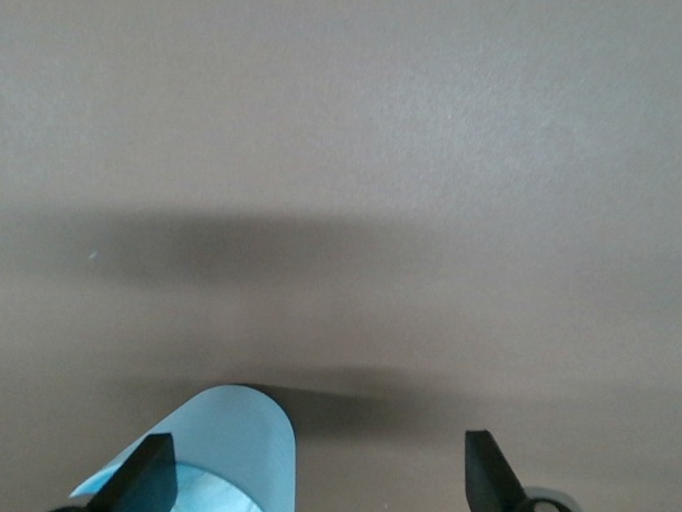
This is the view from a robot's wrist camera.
<question>What depth would a depth sensor at the camera report for the spot at pixel <654, 337>?</question>
<answer>20.9 cm.</answer>
<question>What depth would a depth sensor at the camera report for the spot at pixel <59, 24>?</question>
<answer>20.5 cm.</answer>
<question>What depth would a depth sensor at the camera report for the spot at pixel <559, 73>?</question>
<answer>19.6 cm.</answer>
<question>What depth would a depth sensor at the camera report for the spot at pixel <347, 306>?</question>
<answer>21.5 cm.</answer>
<question>What depth would a depth sensor at the camera report for the spot at pixel <495, 389>?</question>
<answer>21.7 cm.</answer>
<question>What depth would a depth sensor at the camera report for the spot at pixel <437, 351>?</question>
<answer>21.5 cm.</answer>
<question>How far back from the lens is the spot at pixel <75, 71>?</question>
<answer>20.7 cm.</answer>
